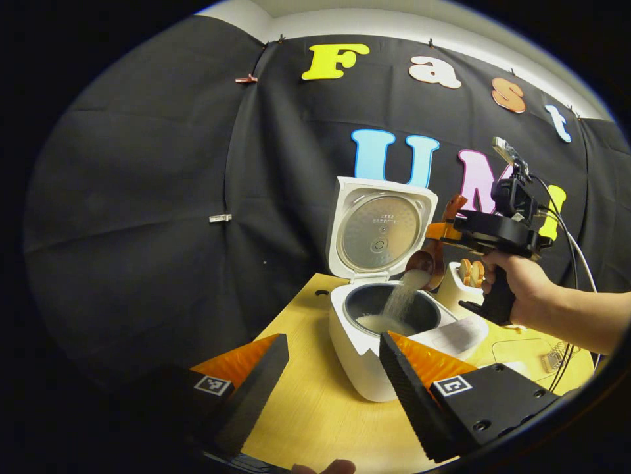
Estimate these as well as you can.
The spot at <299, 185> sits 776 millimetres from the camera.
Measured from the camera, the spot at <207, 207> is 740 millimetres away.
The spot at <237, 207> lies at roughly 836 millimetres from the camera.
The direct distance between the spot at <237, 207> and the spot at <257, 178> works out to 159 millimetres.
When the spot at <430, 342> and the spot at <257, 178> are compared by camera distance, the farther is the spot at <257, 178>.
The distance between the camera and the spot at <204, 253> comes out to 758 millimetres.
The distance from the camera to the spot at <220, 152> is 721 millimetres.
